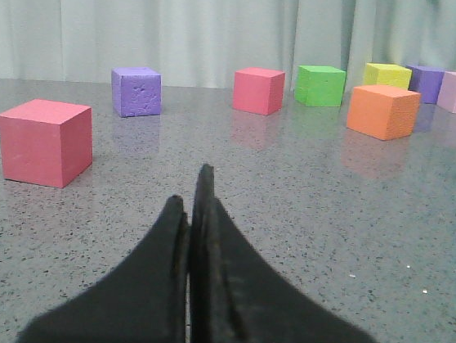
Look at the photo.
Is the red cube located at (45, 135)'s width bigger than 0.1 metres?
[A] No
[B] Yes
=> A
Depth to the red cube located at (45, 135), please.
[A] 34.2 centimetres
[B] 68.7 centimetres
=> A
